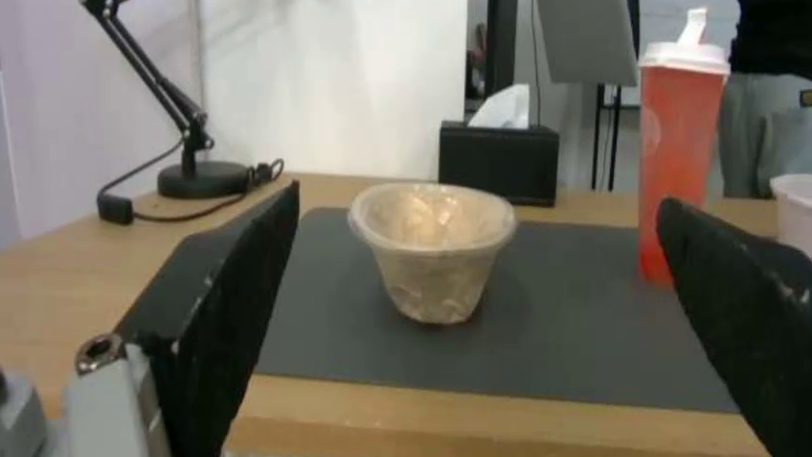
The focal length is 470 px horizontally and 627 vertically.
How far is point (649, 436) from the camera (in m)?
0.298
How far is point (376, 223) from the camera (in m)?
0.450
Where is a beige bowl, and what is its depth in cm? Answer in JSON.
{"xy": [442, 262], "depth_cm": 35.2}
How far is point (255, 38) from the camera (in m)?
0.921
